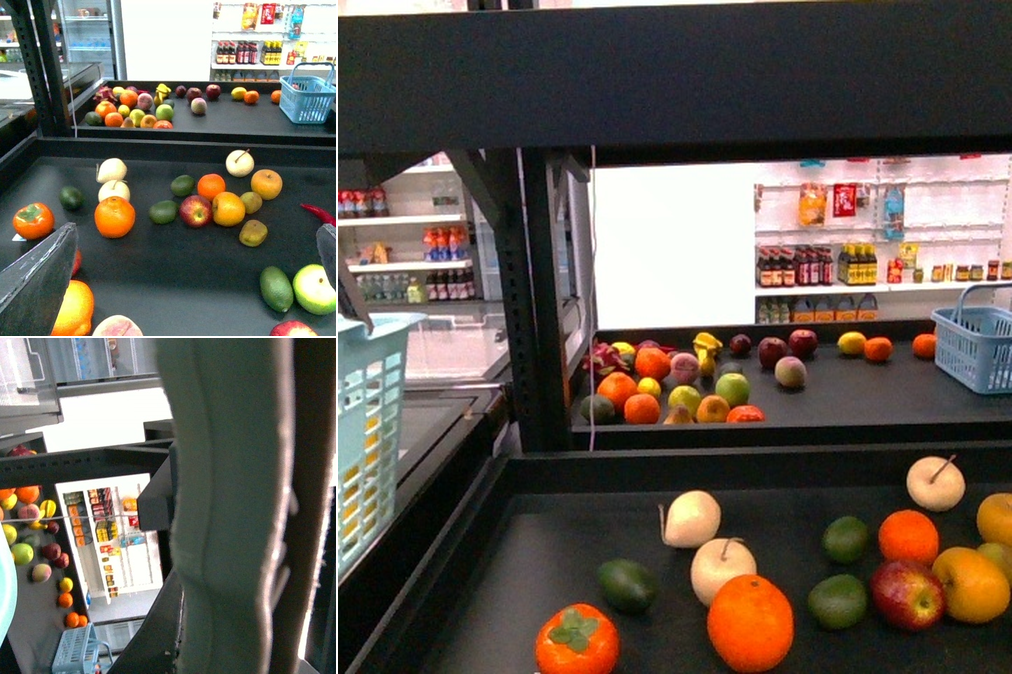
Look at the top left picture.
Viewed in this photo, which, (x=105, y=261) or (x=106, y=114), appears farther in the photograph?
(x=106, y=114)

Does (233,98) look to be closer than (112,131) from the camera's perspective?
No

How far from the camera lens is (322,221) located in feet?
2.380

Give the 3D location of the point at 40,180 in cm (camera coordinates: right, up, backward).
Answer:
(-41.8, -4.0, -91.5)

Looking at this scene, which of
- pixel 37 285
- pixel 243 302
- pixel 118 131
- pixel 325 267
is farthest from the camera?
pixel 118 131

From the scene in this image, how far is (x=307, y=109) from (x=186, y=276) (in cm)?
117.4

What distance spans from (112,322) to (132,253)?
200mm

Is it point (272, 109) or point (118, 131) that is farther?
point (272, 109)

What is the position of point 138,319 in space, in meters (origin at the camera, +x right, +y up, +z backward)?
(-0.054, -0.280, -0.509)

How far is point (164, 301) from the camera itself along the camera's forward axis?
0.540 meters

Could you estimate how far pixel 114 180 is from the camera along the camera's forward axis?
778 mm

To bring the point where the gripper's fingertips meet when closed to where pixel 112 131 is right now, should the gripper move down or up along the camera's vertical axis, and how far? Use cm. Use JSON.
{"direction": "up", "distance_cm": 17.2}

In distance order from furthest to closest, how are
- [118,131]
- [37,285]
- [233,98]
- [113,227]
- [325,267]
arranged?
[233,98]
[118,131]
[113,227]
[325,267]
[37,285]

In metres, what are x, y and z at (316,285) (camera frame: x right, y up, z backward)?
(0.270, -0.213, -0.494)

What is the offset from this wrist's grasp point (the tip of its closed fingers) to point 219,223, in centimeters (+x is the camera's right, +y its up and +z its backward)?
(12.1, -11.7, -60.3)

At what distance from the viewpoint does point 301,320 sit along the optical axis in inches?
19.51

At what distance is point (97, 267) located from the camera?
0.609 metres

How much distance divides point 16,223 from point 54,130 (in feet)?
1.569

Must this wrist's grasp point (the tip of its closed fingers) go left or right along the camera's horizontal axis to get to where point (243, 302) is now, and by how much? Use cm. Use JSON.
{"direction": "right", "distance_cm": 13.8}

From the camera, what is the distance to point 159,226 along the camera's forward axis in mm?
716

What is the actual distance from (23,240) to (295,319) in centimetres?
62.1

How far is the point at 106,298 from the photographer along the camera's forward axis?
0.547m

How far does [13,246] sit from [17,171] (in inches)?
13.10

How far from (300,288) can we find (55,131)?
925 millimetres

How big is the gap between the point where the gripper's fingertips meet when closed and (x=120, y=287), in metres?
0.527

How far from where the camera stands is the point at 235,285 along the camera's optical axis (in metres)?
0.566

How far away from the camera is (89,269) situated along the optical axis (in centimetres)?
60.6
